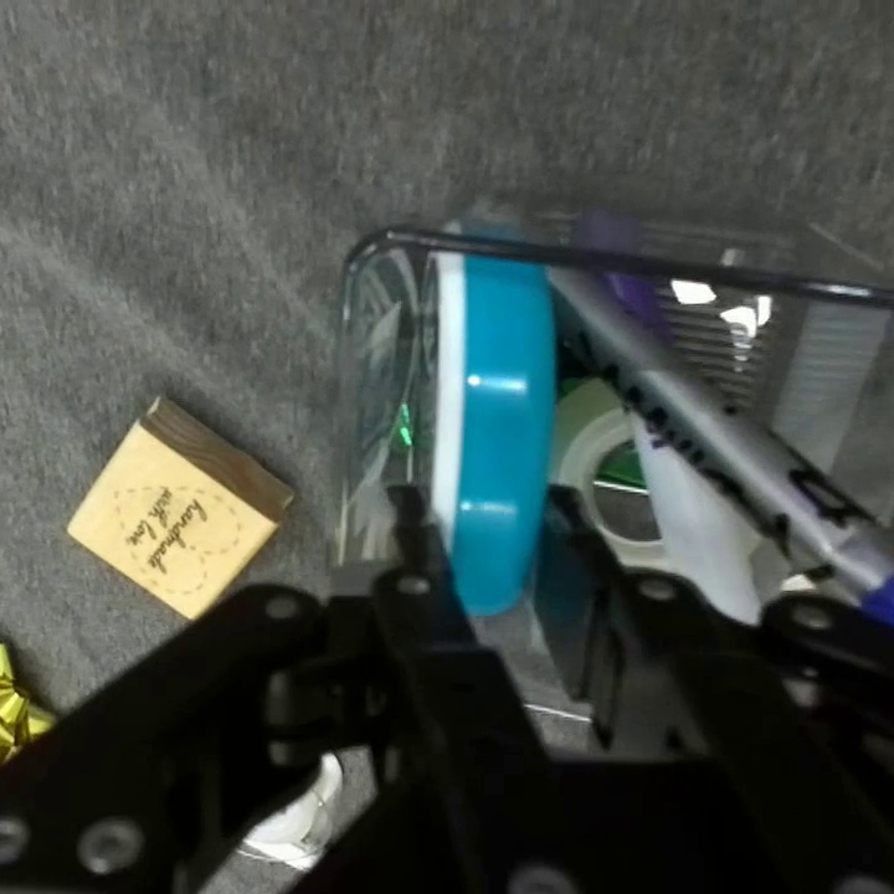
Query: What's the range from the camera to the wooden block?
Result: 27.1 centimetres
Query: teleop here, will the wooden block fit between the pads at 4 centimetres open?
Result: no
